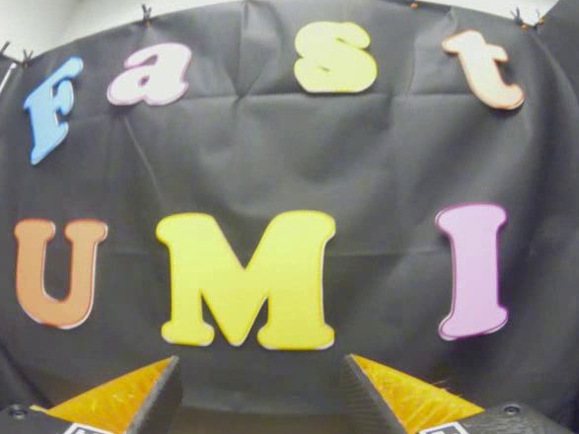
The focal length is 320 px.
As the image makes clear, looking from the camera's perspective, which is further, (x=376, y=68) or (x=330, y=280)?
(x=376, y=68)

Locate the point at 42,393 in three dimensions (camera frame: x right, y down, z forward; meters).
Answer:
(-0.658, 0.527, 0.555)

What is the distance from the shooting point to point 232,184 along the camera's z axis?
65.5cm

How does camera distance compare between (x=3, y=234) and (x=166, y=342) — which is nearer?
(x=166, y=342)

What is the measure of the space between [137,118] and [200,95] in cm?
17.0

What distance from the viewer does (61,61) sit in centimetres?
81.5

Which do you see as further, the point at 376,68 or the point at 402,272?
the point at 376,68

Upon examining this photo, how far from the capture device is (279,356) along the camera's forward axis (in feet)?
1.88

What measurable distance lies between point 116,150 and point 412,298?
2.481 feet

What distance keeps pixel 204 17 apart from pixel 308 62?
0.37 metres

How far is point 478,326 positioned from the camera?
1.771ft

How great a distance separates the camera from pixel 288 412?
54.0 centimetres

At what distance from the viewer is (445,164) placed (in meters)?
0.64

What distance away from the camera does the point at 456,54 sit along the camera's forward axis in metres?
0.68

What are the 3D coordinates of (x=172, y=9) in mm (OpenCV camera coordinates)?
(-339, -765, 786)

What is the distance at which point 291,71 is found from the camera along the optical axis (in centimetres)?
71.0

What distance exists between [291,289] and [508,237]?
1.589ft

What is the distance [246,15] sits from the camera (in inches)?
29.45

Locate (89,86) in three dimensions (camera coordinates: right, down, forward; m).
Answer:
(-0.580, -0.469, 0.772)

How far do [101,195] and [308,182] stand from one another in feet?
1.58

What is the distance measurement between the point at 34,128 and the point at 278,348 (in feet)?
3.34
